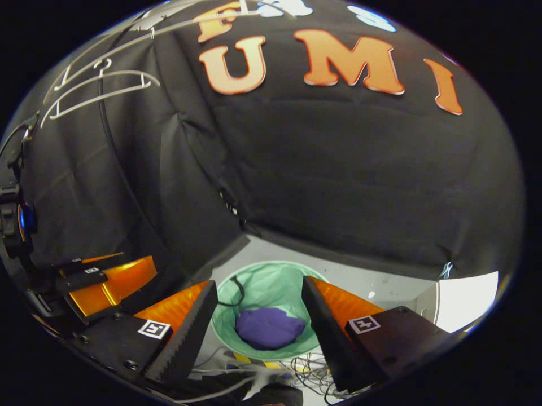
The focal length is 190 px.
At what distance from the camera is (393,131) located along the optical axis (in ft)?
1.630

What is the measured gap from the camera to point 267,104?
0.628 meters

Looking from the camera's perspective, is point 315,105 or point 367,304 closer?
point 367,304

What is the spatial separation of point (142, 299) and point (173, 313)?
3.616 ft

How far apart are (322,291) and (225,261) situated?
1.167 meters

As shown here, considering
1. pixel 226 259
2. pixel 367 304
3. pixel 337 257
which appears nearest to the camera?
pixel 367 304

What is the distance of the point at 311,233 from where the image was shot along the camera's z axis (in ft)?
3.233

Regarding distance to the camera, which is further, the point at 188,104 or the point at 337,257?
the point at 337,257

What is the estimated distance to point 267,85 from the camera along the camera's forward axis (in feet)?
1.863

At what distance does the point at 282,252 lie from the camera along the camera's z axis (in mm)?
1092

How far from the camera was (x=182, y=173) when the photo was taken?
93.7 cm

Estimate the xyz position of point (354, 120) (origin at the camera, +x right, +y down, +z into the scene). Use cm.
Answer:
(31.0, -33.7, 54.1)

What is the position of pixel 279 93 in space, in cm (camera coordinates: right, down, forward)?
(4.3, -47.7, 57.9)

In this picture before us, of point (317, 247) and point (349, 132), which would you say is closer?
point (349, 132)

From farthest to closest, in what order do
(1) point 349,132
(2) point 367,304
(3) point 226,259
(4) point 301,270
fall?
(3) point 226,259 → (1) point 349,132 → (4) point 301,270 → (2) point 367,304

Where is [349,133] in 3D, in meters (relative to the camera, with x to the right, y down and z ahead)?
(0.295, -0.289, 0.583)

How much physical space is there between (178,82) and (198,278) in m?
1.374

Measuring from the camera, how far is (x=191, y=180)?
0.986 meters

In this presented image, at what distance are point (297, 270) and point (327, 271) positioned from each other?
526 millimetres

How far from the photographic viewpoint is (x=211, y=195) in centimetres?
110.1

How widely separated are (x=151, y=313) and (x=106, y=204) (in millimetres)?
857

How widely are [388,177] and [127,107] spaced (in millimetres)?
1255

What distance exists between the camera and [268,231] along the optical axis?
1142mm
